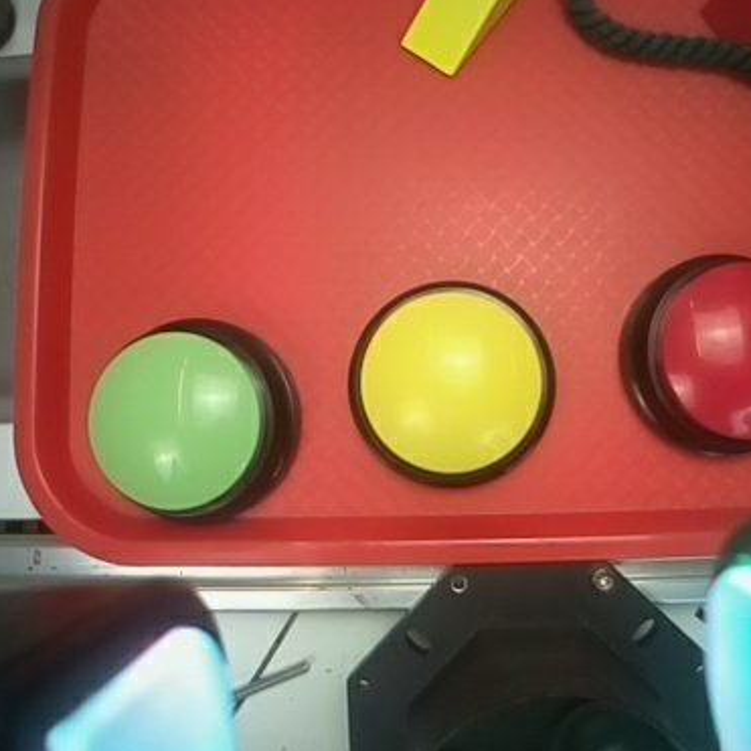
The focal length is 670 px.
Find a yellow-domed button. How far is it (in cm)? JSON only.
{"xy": [450, 381], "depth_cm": 26.2}
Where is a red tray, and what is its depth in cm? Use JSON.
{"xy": [266, 150], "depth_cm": 30.1}
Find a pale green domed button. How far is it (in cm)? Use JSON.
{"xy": [177, 420], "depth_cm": 25.7}
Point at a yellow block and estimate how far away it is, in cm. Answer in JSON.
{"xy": [462, 1], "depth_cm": 29.3}
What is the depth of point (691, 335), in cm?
26.6
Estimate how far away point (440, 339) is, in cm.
26.3
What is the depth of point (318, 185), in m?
0.301
